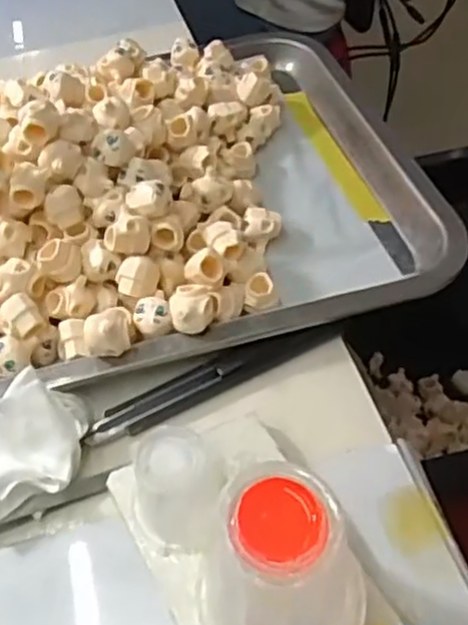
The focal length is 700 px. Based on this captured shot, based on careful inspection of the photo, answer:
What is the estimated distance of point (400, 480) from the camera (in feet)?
0.994

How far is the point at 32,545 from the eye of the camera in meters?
0.292

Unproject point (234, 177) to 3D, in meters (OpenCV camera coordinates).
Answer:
(0.000, -0.080, 0.405)

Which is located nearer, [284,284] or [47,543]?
[47,543]

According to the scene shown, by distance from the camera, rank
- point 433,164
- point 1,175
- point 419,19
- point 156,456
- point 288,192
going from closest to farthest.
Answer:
1. point 156,456
2. point 1,175
3. point 288,192
4. point 433,164
5. point 419,19

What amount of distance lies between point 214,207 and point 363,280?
8.8cm

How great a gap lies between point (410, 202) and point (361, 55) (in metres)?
0.725

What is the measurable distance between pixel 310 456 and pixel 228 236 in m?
0.111

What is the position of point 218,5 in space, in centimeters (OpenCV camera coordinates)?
(-2.0, -41.0, 89.9)

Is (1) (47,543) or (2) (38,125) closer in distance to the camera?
(1) (47,543)

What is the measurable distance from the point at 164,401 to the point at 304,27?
2.542 ft

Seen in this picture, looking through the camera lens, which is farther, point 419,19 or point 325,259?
point 419,19

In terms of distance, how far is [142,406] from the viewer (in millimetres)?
325

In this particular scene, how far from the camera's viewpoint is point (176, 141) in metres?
0.389

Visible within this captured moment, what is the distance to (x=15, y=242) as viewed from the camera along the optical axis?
13.33 inches

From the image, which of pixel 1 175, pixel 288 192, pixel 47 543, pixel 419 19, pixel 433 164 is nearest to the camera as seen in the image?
pixel 47 543

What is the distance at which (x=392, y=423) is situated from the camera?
0.592 metres

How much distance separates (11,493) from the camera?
0.291m

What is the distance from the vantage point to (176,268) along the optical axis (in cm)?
35.3

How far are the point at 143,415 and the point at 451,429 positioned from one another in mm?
317

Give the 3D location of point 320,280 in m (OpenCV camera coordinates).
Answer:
(0.045, -0.018, 0.373)

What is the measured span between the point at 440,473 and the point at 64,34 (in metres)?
0.494

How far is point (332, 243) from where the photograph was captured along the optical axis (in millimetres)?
390
